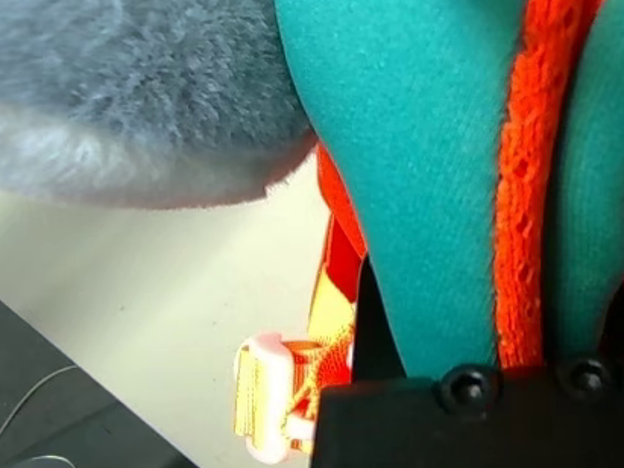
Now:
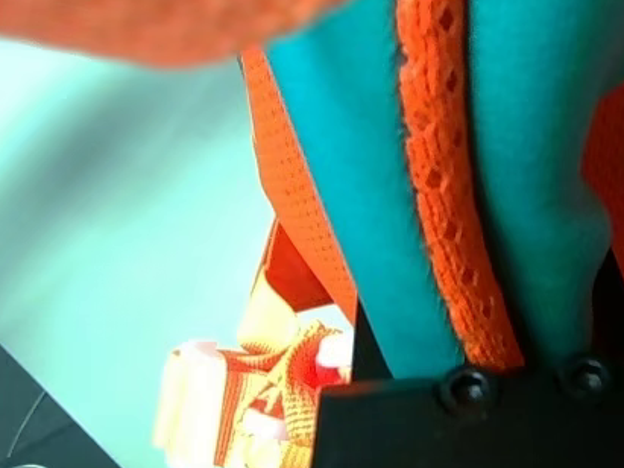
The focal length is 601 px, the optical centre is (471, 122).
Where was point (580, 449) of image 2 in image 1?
on the gripper
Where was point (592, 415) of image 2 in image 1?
on the gripper
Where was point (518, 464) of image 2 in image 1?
on the gripper
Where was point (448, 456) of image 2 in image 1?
on the gripper
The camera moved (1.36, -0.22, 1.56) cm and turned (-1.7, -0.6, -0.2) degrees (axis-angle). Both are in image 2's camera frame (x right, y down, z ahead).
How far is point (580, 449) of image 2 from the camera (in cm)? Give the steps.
Match in image 1: it moves with the camera, so can't triangulate
Estimated depth ≈ 6.2 cm
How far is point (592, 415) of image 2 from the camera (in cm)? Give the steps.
Match in image 1: it moves with the camera, so can't triangulate
Estimated depth ≈ 6.5 cm
